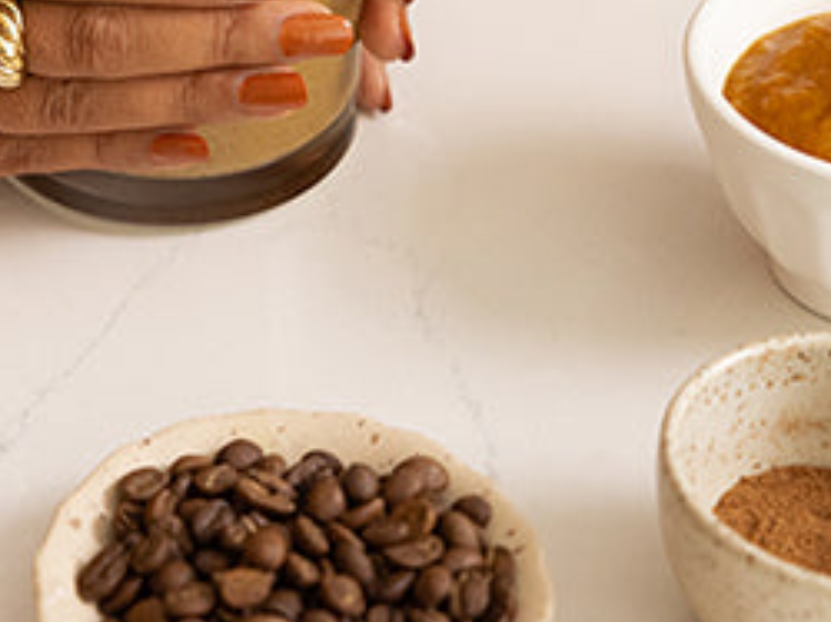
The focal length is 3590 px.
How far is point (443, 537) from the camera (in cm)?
68.8
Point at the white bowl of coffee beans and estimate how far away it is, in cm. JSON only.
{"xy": [290, 597], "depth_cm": 67.6}
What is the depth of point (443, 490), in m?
0.698
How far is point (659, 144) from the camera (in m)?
0.820
